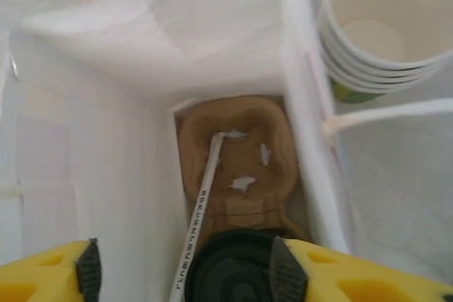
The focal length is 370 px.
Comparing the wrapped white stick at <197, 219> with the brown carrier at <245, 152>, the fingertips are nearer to the wrapped white stick.
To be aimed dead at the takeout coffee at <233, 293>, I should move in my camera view down.
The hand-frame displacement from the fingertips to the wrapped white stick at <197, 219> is 1.4 centimetres to the right, 15.5 centimetres down and 19.1 centimetres forward.
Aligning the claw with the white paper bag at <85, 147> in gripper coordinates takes 5.3 centimetres to the left and 3.0 centimetres down.
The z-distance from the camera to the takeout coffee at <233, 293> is 24.7 centimetres.
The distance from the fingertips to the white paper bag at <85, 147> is 12.2 centimetres.
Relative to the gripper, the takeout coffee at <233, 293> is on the right.
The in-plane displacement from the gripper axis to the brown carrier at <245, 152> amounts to 6.5 centimetres to the right and 12.4 centimetres down.
